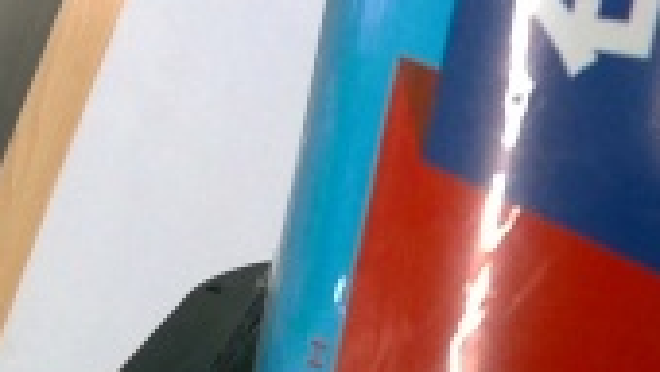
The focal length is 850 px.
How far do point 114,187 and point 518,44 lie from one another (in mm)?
333

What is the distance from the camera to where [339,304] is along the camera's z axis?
0.067 m

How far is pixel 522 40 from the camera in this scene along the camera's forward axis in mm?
62

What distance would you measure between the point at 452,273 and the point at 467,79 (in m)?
0.015

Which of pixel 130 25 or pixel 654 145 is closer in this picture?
pixel 654 145

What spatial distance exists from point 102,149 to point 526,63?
350mm

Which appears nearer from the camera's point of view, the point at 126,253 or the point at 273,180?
the point at 273,180

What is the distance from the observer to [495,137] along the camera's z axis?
6.1 centimetres

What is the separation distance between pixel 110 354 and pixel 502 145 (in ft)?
1.011

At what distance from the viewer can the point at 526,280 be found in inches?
2.29

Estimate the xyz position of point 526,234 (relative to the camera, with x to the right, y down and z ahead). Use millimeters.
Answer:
(14, 3, 59)

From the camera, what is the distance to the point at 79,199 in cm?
39.3

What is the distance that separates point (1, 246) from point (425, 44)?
425 millimetres

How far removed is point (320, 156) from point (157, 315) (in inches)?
10.80

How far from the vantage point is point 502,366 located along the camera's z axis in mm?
58

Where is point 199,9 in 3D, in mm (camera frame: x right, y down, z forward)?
(-52, -73, 377)

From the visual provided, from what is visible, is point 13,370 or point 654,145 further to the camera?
point 13,370

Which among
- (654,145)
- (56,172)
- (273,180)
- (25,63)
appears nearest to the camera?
(654,145)

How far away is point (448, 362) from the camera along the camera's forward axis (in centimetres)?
6.0

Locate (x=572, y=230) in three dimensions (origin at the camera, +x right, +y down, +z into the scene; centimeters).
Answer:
(1.7, 0.3, 5.8)

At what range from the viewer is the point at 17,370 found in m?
0.384

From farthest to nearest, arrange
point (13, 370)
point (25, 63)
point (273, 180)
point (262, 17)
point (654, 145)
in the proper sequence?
1. point (25, 63)
2. point (13, 370)
3. point (262, 17)
4. point (273, 180)
5. point (654, 145)

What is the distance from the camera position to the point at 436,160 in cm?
6.4
